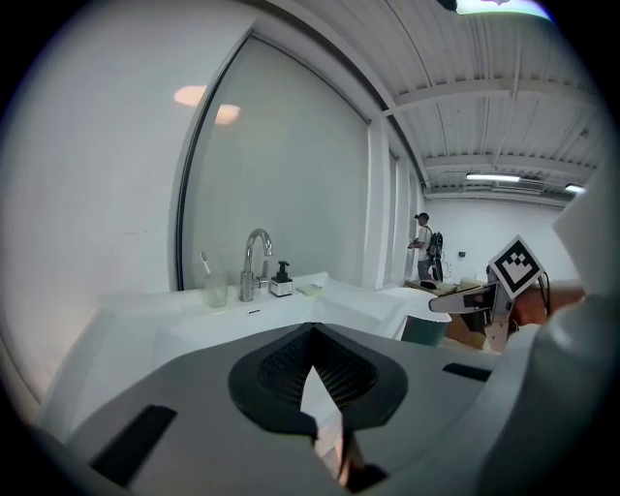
1. what depth is the point at [437, 248] at
(in m) Round it.
2.0
2. what depth is the point at [369, 178] at
(in m) Round it.
1.5
3. what depth is the point at [201, 318] at
(in m) Round it.
0.3
4. what depth is the point at [308, 298] at
(in m) Round it.
0.6
